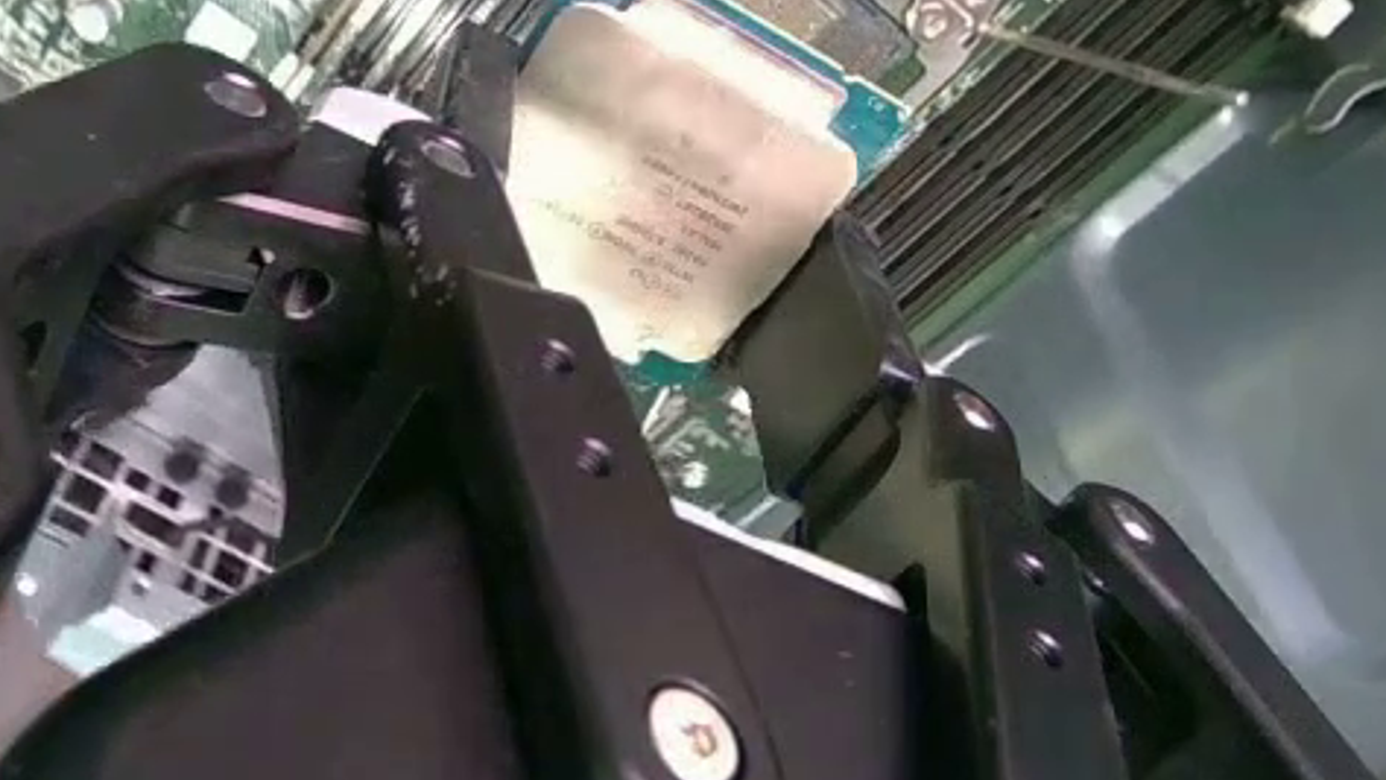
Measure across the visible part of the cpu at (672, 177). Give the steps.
Actual size ≈ 4.2 cm
Edge pixels: (515, 85), (802, 253)
Size in pixels = √((802 - 515)² + (253 - 85)²) = 333 px
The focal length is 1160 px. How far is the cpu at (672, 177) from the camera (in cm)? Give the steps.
Distance = focal length · actual size / size in pixels = 1160 · 4.2 / 333 = 14.6 cm
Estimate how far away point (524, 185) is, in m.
0.144
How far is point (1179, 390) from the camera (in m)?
0.234
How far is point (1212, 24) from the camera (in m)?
0.250
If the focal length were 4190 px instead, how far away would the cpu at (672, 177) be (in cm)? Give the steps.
Distance = focal length · actual size / size in pixels = 4190 · 4.2 / 333 = 52.8 cm
